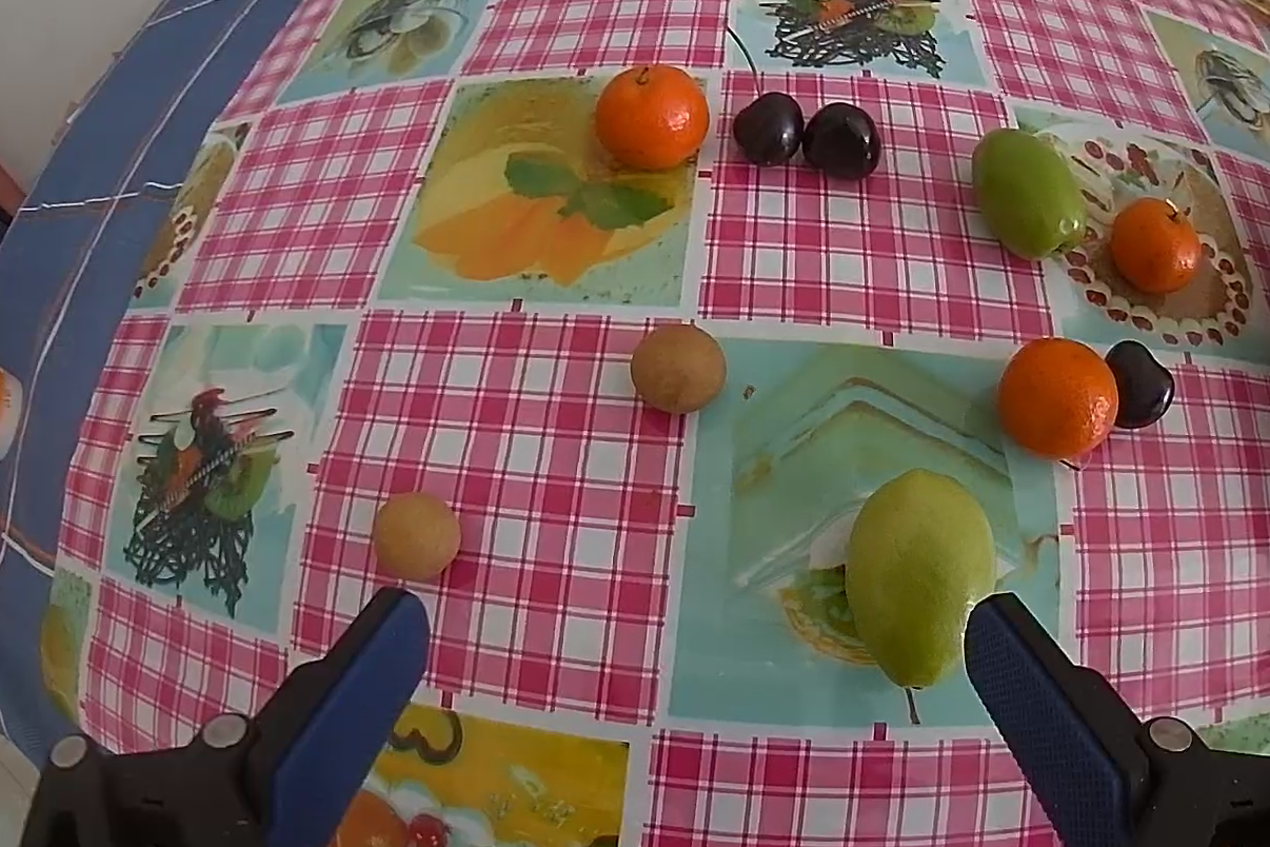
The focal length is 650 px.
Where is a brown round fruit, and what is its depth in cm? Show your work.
Location: (678, 367)
Edges: (630, 370), (727, 370)
Size in the image = 727 − 630 = 97 px
Actual size ≈ 2.7 cm
Distance from the camera = focal length × actual size / size in the image = 650 × 2.7 / 97 = 18.1 cm
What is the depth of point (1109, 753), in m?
0.060
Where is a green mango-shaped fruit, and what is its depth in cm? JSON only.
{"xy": [1028, 191], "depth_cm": 18.3}
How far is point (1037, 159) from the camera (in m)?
0.185
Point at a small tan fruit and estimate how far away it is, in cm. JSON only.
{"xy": [417, 532], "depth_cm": 16.5}
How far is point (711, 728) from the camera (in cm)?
15.8
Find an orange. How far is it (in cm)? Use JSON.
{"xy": [1056, 396], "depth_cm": 15.8}
